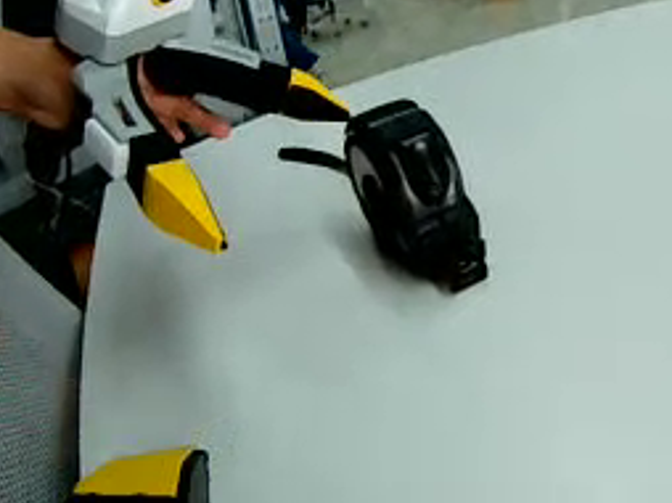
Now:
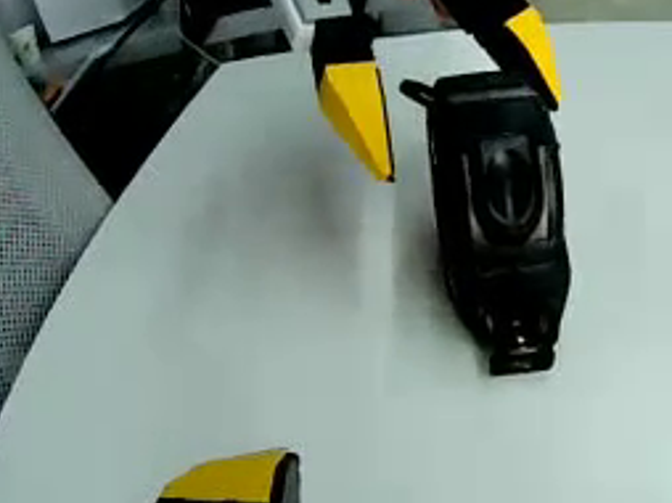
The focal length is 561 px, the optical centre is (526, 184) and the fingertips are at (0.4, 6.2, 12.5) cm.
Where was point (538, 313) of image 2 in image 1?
[466, 245]
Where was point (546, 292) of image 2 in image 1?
[465, 232]
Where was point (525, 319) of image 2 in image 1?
[458, 252]
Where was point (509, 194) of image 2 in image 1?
[431, 168]
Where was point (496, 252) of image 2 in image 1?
[427, 212]
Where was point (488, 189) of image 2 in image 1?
[416, 169]
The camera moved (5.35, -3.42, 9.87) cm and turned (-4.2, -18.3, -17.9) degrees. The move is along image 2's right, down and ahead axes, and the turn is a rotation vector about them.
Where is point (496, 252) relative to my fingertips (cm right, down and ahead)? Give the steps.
Match in image 1: (427, 212)
Lens distortion: small
Corrected for the turn = (427, 212) rotated by (4.2, 18.3, 17.9) degrees = (608, 167)
Shift in x = 608 − 496 = 112 px
Pixels from centre = 608 − 526 = 82 px
Depth = (focal length × move right − pixels from centre × move ahead) ÷ shift = (561 × 5.35 − 82 × 9.87) ÷ 112 = (3001.35 − 809.34) ÷ 112 = 2192.01 ÷ 112 = 19.6 cm
Right of the camera = (x − centre x) × depth ÷ focal length = (496 − 526) × 19.6 ÷ 561 = -1.0 cm
Down from the camera = (y − centre y) × depth ÷ focal length = (252 − 184) × 19.6 ÷ 561 = 2.4 cm
From the fingertips = (right, down, depth) − fingertips = (-1.0, 2.4, 19.6) − (0.4, 6.2, 12.5) = (-1.4, -3.8, 7.1) cm
Would closing now pinch that exact spot? no
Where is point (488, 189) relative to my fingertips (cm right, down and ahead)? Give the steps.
Match in image 1: (416, 169)
Lens distortion: small
Corrected for the turn = (416, 169) rotated by (4.2, 18.3, 17.9) degrees = (610, 123)
Shift in x = 610 − 488 = 122 px
Pixels from centre = 610 − 526 = 84 px
Depth = (focal length × move right − pixels from centre × move ahead) ÷ shift = (561 × 5.35 − 84 × 9.87) ÷ 122 = (3001.35 − 829.08) ÷ 122 = 2172.27 ÷ 122 = 17.8 cm
Right of the camera = (x − centre x) × depth ÷ focal length = (488 − 526) × 17.8 ÷ 561 = -1.2 cm
Down from the camera = (y − centre y) × depth ÷ focal length = (189 − 184) × 17.8 ÷ 561 = 0.2 cm
From the fingertips = (right, down, depth) − fingertips = (-1.2, 0.2, 17.8) − (0.4, 6.2, 12.5) = (-1.6, -6.0, 5.3) cm
Would closing now pinch that exact spot? no
